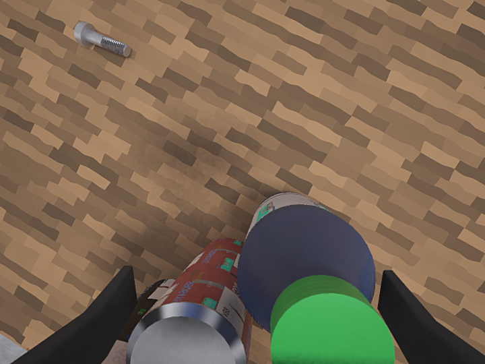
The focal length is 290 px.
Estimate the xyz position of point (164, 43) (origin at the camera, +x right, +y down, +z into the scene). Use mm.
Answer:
(-68, -121, 254)

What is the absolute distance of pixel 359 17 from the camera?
23.8cm

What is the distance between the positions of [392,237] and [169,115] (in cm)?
21.5

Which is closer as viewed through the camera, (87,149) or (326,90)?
(326,90)

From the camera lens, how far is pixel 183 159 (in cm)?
25.5

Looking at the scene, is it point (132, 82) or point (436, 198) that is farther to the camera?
point (132, 82)

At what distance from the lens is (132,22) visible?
25.6 cm

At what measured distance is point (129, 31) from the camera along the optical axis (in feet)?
0.841

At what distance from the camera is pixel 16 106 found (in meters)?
0.268

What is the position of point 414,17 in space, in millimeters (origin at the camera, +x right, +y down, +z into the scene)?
(139, -133, 234)

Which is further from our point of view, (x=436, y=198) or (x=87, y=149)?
(x=87, y=149)

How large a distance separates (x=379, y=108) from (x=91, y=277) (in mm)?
292

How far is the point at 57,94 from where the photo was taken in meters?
0.264

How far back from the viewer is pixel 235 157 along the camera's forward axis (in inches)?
9.87

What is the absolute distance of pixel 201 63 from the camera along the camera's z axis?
0.251 meters

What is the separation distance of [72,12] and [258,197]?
0.234 meters

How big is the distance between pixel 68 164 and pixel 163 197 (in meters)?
0.094
